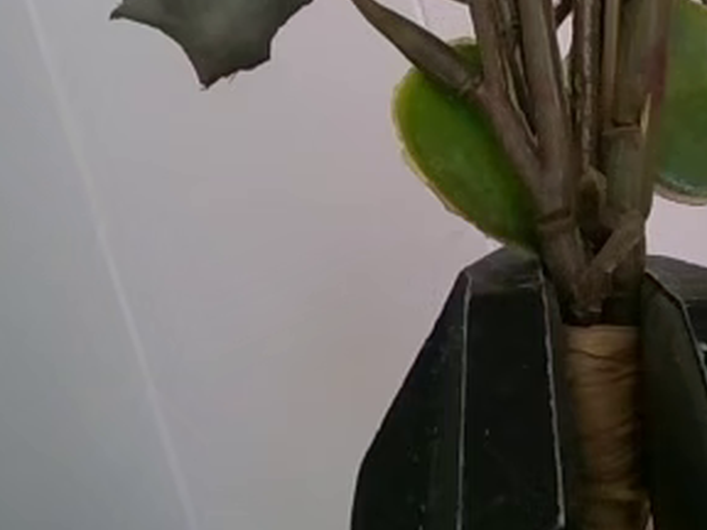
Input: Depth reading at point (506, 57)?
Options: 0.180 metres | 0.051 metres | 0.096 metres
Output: 0.096 metres
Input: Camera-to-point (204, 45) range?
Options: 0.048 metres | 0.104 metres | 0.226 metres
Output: 0.104 metres
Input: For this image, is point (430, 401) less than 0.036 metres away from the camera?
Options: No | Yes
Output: No
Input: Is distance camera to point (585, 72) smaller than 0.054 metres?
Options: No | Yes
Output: No
